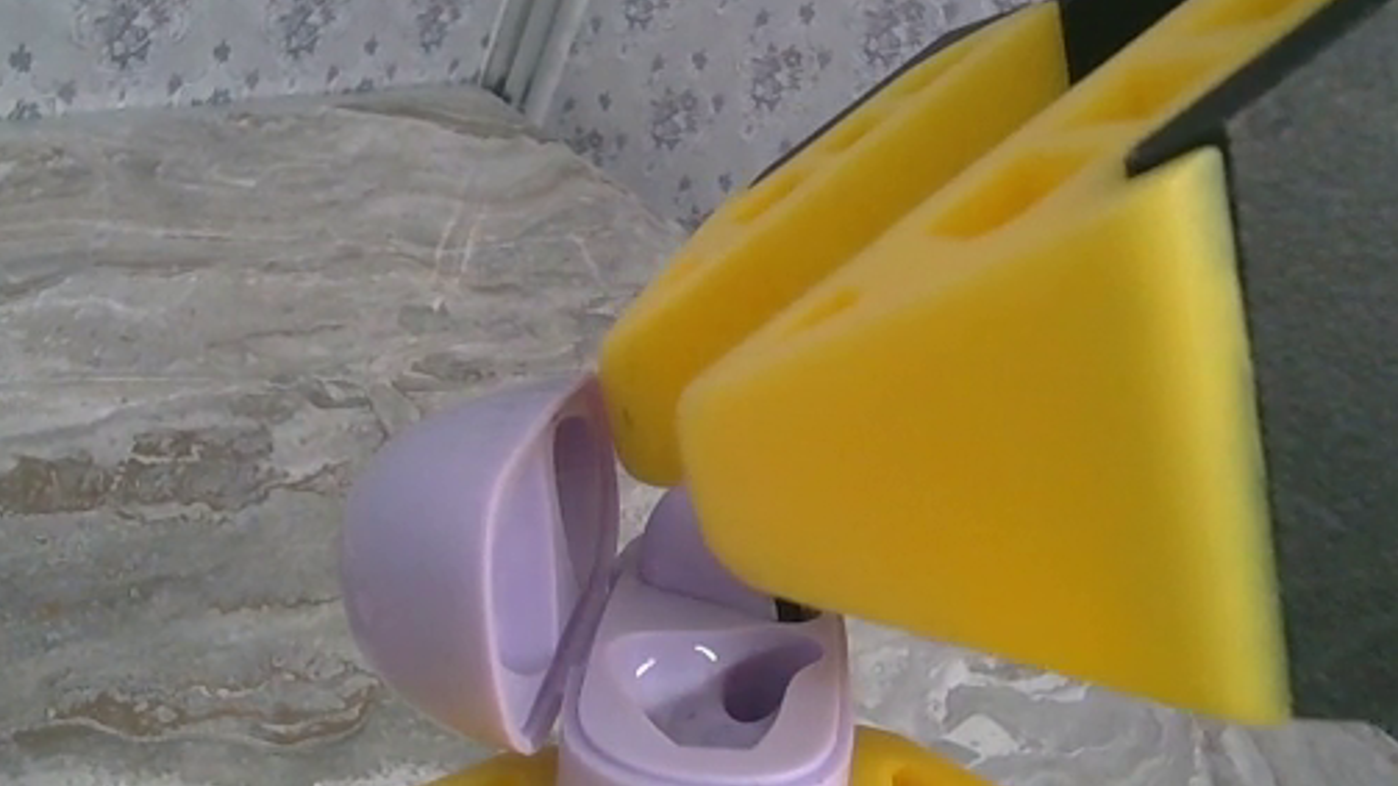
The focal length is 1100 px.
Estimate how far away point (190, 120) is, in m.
0.578
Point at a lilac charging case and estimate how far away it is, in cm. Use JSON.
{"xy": [704, 717], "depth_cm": 8.2}
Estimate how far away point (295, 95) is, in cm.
68.1
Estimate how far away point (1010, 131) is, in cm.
11.4
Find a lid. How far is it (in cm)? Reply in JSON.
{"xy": [482, 515], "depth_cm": 7.0}
